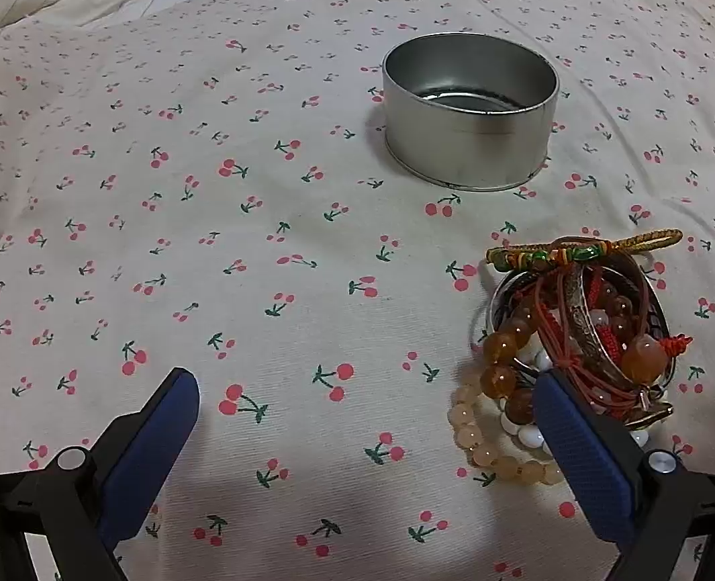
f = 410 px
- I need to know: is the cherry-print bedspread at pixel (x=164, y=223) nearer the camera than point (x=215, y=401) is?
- No
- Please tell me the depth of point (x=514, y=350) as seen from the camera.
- 129 mm
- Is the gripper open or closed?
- Open, with its fingers apart
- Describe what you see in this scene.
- A robot gripper with two blue-padded fingers reaches over a pale cloth printed with small red cherries and green leaves. On the right is a heap of beaded bracelets, bangles and cords piled in a round metal container. Behind it stands a plain, round silver-coloured metal tin with no lid.
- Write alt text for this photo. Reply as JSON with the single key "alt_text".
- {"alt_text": "Robot gripper above a cherry-patterned cloth, with a pile of beaded bracelets and a round metal tin"}
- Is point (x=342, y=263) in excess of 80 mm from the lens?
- Yes
